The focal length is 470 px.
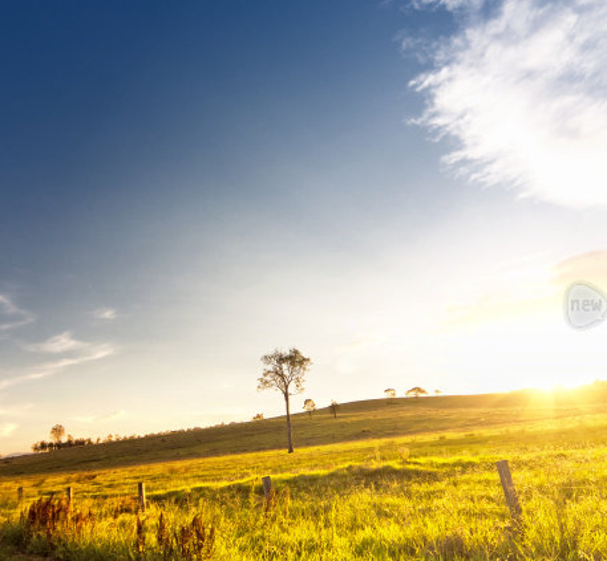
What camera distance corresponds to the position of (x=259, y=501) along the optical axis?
537 inches

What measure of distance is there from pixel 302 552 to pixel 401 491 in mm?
8504

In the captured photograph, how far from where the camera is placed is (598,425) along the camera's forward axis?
3875cm

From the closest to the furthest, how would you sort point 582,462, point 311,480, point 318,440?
point 582,462 → point 311,480 → point 318,440

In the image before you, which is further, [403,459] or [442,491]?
[403,459]

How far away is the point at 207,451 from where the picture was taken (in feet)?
232

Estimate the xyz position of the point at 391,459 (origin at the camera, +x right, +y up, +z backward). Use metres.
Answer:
(5.32, -10.93, -26.70)

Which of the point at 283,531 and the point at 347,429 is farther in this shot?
the point at 347,429

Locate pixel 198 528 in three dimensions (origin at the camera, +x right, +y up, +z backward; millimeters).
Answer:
(-1772, -4394, -7939)

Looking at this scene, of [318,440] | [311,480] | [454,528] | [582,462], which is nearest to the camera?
[454,528]

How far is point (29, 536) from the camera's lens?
1317 cm

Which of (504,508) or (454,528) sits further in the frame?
(504,508)

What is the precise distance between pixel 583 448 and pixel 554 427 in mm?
20757

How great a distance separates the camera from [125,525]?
11608 mm

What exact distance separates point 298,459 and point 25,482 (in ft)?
115

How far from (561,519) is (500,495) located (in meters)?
4.54

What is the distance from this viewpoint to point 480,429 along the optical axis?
177ft

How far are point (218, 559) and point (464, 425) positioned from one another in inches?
2564

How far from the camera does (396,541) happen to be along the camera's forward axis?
808 centimetres

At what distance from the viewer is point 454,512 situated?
10255 millimetres

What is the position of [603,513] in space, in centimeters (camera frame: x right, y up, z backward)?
(612, -483, -879)

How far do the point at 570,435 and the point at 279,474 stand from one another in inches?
905

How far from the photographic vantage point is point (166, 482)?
111 ft
